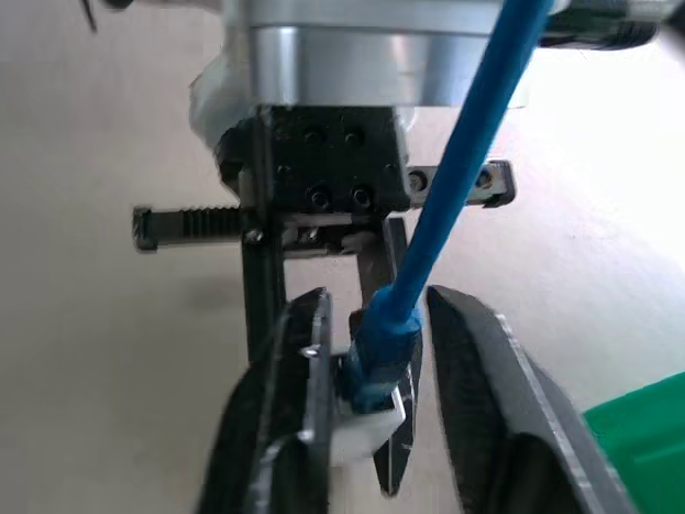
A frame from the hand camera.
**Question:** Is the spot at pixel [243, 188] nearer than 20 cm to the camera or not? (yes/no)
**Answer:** yes

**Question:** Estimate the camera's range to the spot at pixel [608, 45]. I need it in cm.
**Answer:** 9 cm

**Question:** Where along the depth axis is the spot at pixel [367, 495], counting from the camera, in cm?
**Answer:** 13 cm

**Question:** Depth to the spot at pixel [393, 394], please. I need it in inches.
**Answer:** 4 in

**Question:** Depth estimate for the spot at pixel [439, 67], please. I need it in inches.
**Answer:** 3 in

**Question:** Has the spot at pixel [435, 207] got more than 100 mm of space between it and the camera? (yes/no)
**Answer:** no

